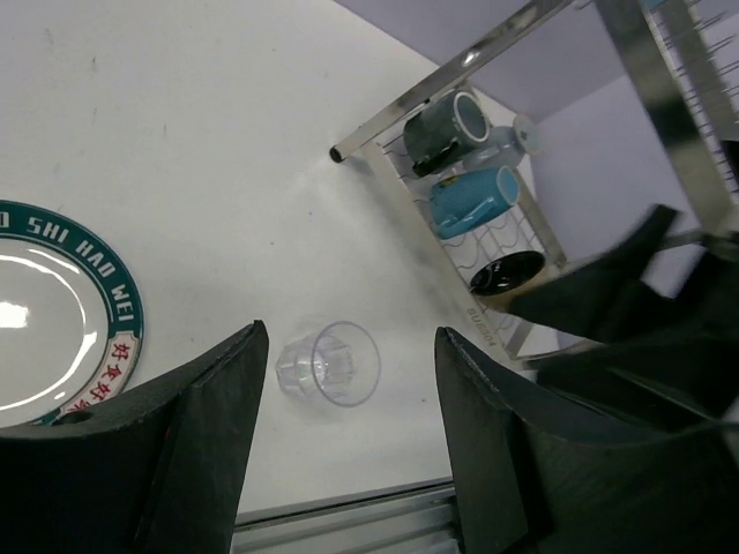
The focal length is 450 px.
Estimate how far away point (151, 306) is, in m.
0.424
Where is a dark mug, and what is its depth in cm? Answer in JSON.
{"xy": [453, 127], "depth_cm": 57.9}
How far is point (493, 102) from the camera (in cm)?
93.0
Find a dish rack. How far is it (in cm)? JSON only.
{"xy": [665, 54], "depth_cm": 37.0}
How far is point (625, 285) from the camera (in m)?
0.296
